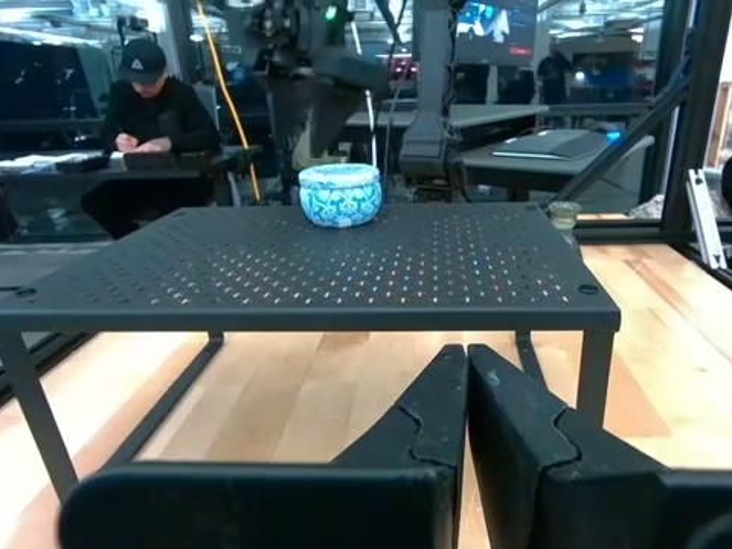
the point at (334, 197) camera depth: 14.8 inches
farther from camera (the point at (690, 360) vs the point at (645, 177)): the point at (645, 177)
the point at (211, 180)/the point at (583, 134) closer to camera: the point at (583, 134)
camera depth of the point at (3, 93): 136.1 inches
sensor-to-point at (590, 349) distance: 9.5 inches
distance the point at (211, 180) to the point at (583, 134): 63.3 inches
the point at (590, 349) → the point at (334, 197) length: 8.5 inches
